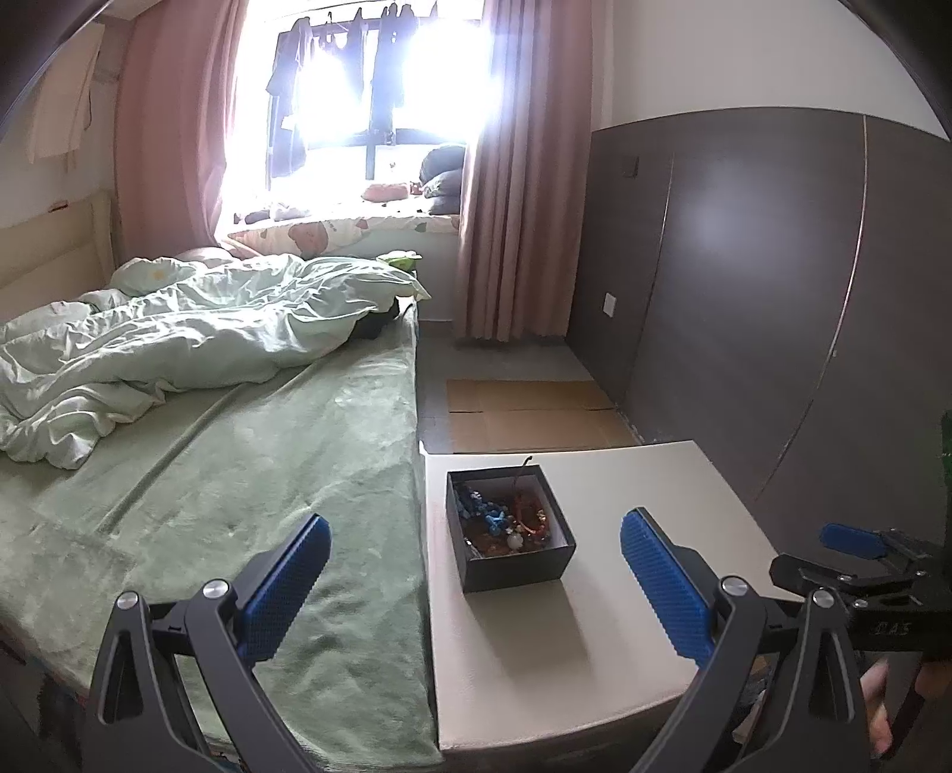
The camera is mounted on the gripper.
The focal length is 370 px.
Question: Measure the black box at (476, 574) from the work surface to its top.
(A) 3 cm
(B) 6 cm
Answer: B

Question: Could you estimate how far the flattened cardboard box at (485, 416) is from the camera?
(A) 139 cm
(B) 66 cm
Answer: A

